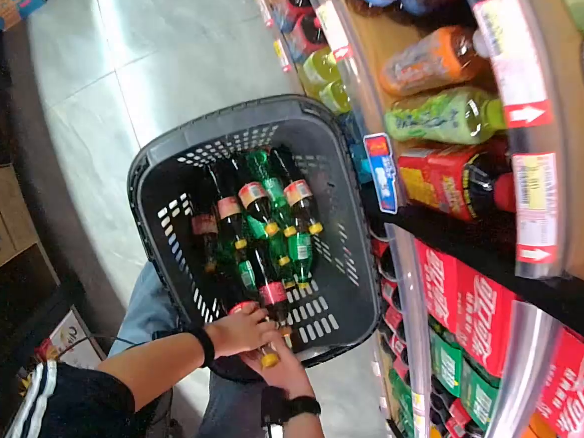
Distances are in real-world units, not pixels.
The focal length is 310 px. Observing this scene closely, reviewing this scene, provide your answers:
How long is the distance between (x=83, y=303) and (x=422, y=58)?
1.129 meters

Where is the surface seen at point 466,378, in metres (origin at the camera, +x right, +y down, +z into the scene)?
(0.316, 0.289, 0.431)

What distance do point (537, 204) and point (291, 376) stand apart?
0.435 m

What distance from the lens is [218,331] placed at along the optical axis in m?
0.435

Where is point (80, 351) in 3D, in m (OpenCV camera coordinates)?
(-0.646, 0.423, 0.723)

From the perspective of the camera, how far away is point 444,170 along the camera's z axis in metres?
0.334

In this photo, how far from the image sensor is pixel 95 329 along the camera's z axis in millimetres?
862

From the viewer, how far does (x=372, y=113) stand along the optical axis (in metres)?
0.440

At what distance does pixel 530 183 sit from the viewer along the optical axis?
18.6cm

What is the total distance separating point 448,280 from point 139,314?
21.21 inches

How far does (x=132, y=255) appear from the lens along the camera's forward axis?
84.3 cm

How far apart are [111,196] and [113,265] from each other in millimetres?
223

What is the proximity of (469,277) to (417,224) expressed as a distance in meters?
0.126

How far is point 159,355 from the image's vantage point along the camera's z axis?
0.956 ft

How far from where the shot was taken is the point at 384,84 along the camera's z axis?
41.5cm

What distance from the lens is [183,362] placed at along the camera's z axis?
32.4cm

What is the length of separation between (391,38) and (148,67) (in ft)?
2.465

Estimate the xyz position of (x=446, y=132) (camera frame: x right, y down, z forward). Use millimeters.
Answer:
(176, -96, 308)

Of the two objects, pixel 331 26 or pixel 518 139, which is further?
pixel 331 26
